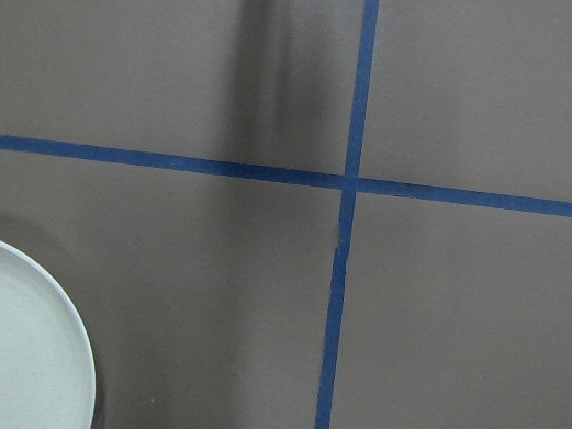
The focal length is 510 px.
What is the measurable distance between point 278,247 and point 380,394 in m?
0.122

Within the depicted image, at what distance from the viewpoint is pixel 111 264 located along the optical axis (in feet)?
1.157

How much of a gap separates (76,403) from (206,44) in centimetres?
25.7

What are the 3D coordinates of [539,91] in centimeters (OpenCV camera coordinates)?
(17.8, -8.7, 35.0)

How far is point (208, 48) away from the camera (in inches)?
14.01

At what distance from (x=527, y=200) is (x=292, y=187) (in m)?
0.163

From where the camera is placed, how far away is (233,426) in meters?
0.347

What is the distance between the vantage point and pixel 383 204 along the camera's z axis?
1.145 feet

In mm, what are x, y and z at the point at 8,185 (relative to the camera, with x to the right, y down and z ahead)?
(-191, -20, 356)

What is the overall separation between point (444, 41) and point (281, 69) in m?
0.116

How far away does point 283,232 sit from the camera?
0.350m

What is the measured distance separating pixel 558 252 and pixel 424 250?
9.3 centimetres

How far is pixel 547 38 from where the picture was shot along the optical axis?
1.151ft

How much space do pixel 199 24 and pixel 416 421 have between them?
31.3 centimetres

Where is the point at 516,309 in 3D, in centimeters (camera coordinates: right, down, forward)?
(15.8, 6.6, 34.5)

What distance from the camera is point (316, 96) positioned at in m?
0.353

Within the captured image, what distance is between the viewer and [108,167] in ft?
1.163

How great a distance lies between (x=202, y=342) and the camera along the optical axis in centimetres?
34.9
